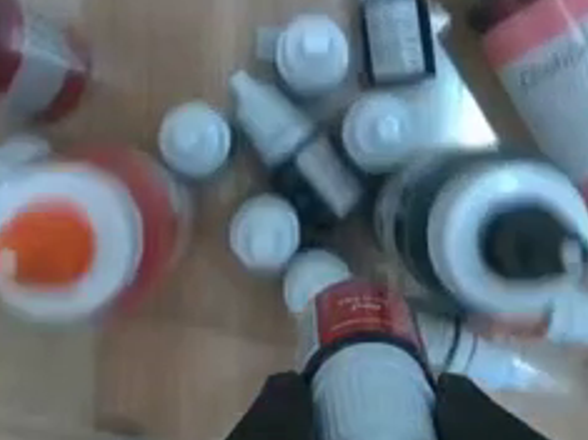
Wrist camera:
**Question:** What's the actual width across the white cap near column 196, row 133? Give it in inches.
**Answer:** Close to 0.7 inches.

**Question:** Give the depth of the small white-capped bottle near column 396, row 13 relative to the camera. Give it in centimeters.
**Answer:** About 21.3 centimeters.

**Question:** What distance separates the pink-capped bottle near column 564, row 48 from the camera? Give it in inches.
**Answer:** Somewhere near 7.8 inches.

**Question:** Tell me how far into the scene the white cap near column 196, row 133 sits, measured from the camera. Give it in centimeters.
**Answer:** Roughly 19.2 centimeters from the viewpoint.

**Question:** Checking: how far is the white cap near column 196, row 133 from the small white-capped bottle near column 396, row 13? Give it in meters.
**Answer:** 0.065 meters or so.

